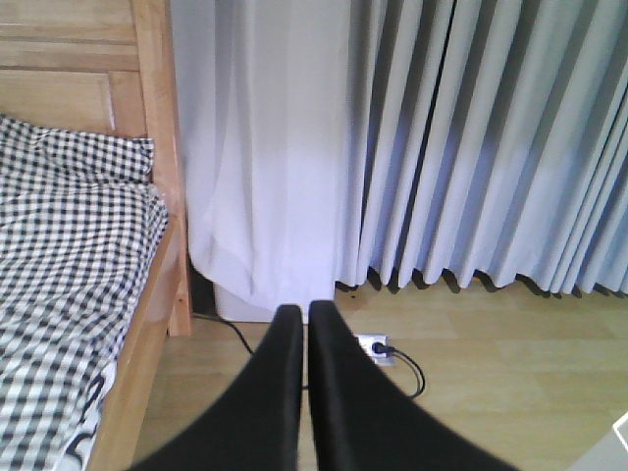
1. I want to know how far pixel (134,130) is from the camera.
around 1.079 meters
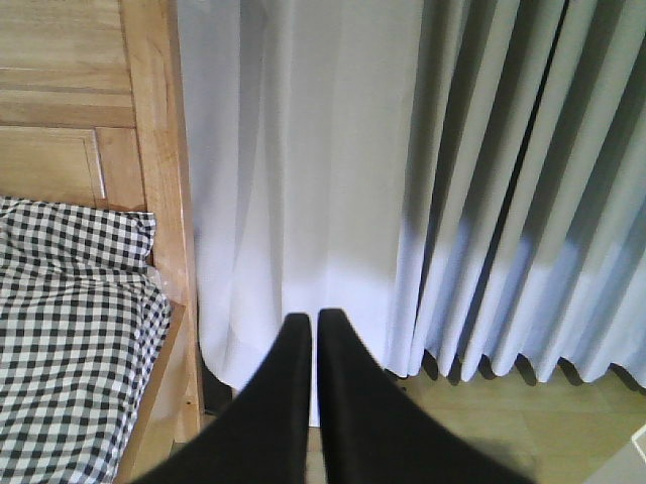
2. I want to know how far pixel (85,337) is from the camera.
around 0.669 meters
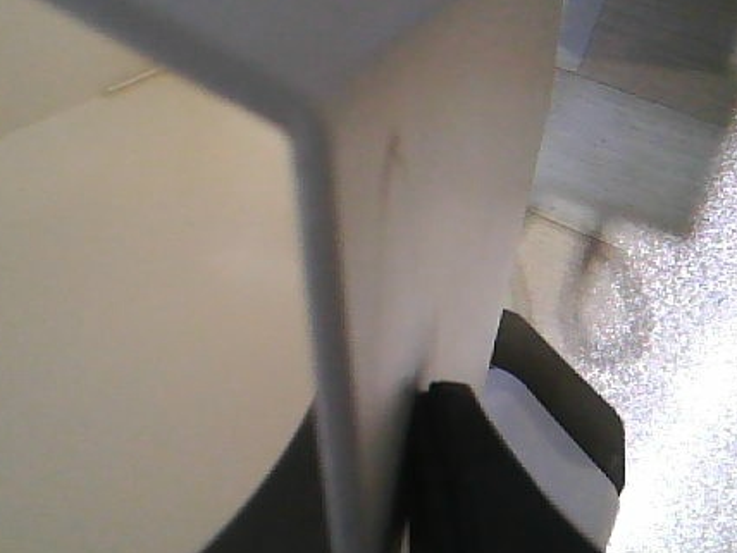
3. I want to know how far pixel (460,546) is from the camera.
around 0.077 meters
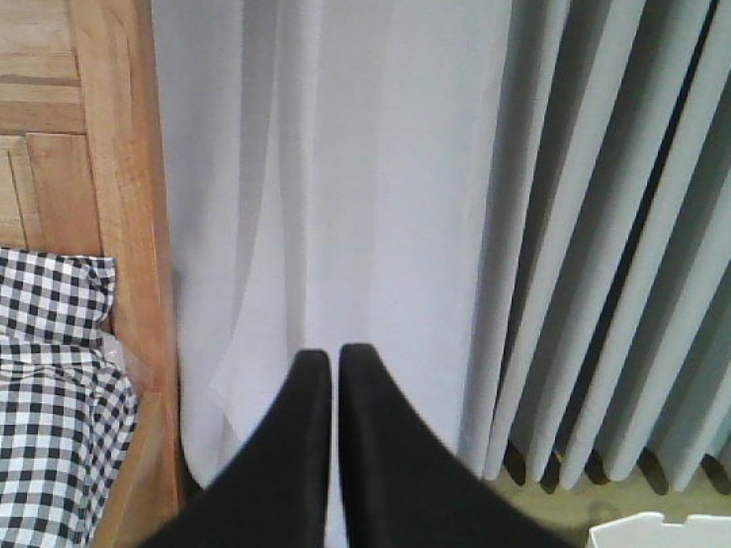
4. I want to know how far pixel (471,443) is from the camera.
around 1.200 meters
